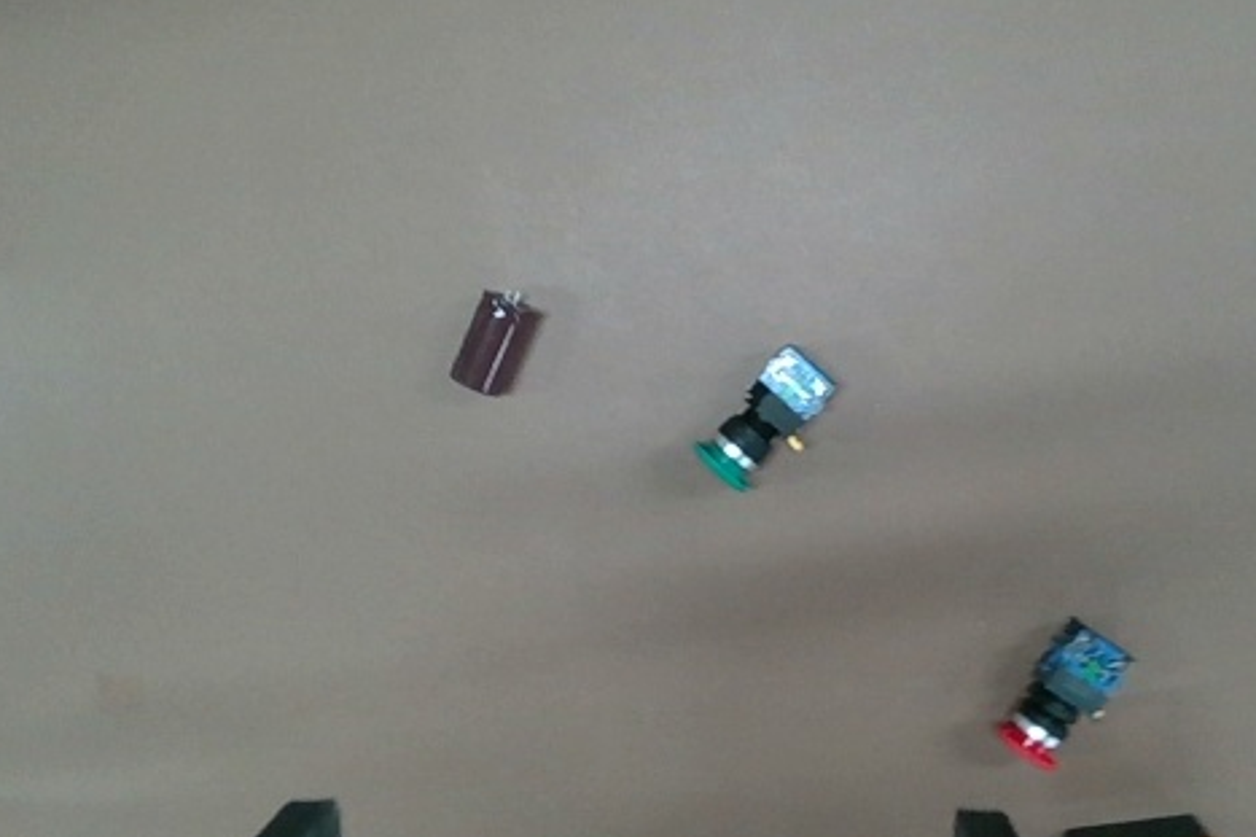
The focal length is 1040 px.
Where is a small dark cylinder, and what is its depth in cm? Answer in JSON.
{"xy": [498, 337], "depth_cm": 55.2}
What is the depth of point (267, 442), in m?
0.594
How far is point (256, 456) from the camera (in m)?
0.595
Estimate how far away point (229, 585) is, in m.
0.608
